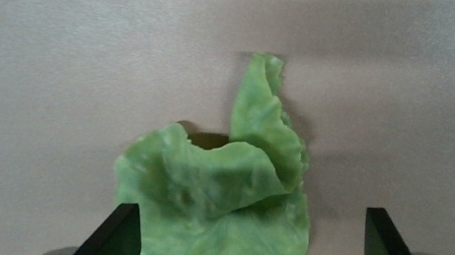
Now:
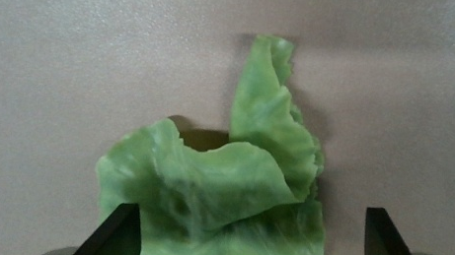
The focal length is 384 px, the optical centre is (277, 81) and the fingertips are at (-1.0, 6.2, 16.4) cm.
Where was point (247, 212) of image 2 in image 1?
[244, 202]
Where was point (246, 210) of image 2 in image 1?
[243, 200]
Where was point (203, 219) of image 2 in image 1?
[207, 208]
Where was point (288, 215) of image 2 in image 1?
[278, 204]
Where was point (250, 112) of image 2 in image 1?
[247, 118]
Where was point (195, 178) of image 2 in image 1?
[200, 173]
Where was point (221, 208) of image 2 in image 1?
[222, 198]
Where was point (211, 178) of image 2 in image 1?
[214, 173]
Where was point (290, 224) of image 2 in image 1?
[280, 213]
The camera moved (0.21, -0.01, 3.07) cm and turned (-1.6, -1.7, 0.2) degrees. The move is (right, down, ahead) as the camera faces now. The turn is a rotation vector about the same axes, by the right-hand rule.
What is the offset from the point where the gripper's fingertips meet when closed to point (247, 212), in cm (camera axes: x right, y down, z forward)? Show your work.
In image 1: (244, 202)
Lens distortion: small
With the camera's turn undone = (244, 202) rotated by (1.6, 1.7, -0.2) degrees = (256, 190)
Shift in y = 190 - 212 = -22 px
Pixels from centre = 190 - 81 = 109 px
Depth = (focal length * move down - pixels from centre * move ahead) / shift = (384 * (-0.01) - 109 * 3.07) / (-22) = (-3.84 - 334.63) / (-22) = -338.47 / (-22) = 15.4 cm
Right of the camera = (x - centre x) * depth / focal length = (247 - 277) * 15.4 / 384 = -1.2 cm
Down from the camera = (y - centre y) * depth / focal length = (212 - 81) * 15.4 / 384 = 5.3 cm
From the fingertips = (right, down, depth) - fingertips = (-1.2, 5.3, 15.4) - (-1.0, 6.2, 16.4) = (-0.2, -0.9, -1.0) cm
Between the fingers? maybe
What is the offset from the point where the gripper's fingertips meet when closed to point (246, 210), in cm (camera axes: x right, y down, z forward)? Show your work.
In image 1: (243, 200)
Lens distortion: small
With the camera's turn undone = (243, 200) rotated by (1.6, 1.7, -0.2) degrees = (255, 188)
Shift in y = 188 - 210 = -22 px
Pixels from centre = 188 - 81 = 107 px
Depth = (focal length * move down - pixels from centre * move ahead) / shift = (384 * (-0.01) - 107 * 3.07) / (-22) = (-3.84 - 328.49) / (-22) = -332.33 / (-22) = 15.1 cm
Right of the camera = (x - centre x) * depth / focal length = (246 - 277) * 15.1 / 384 = -1.2 cm
Down from the camera = (y - centre y) * depth / focal length = (210 - 81) * 15.1 / 384 = 5.1 cm
From the fingertips = (right, down, depth) - fingertips = (-1.2, 5.1, 15.1) - (-1.0, 6.2, 16.4) = (-0.2, -1.1, -1.3) cm
Between the fingers? maybe
